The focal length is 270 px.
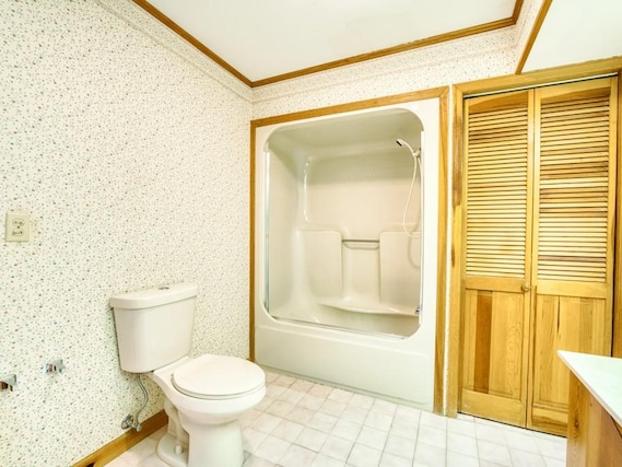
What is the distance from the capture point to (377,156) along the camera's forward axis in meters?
2.43

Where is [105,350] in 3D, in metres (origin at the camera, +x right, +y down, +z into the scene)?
(-0.95, 0.54, 1.30)

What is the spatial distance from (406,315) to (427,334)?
0.60m

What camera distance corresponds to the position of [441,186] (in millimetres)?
1573

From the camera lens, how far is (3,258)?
101 centimetres

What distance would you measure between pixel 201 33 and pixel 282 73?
0.58 m

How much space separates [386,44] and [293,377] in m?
2.36

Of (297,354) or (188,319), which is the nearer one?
(188,319)

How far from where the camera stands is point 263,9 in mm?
1414

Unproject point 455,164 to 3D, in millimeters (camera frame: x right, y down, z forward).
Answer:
(843, -401, 1551)

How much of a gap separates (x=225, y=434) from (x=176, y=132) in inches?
61.9

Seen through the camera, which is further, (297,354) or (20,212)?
(297,354)

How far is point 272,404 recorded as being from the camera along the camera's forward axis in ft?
5.70

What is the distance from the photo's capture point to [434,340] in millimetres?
1591

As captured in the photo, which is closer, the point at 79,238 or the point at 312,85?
the point at 79,238

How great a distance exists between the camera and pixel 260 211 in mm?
2200

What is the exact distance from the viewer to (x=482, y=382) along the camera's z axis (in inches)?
60.9

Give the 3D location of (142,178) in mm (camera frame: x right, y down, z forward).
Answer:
(-866, -282, 1443)

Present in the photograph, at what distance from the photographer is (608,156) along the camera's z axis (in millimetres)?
1301

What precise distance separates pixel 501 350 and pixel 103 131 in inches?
91.8

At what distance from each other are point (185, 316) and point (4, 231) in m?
0.77

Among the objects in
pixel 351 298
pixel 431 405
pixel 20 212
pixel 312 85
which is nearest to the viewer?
pixel 20 212

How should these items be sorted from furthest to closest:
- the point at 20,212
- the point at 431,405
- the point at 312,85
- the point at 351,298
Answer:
the point at 351,298 → the point at 312,85 → the point at 431,405 → the point at 20,212
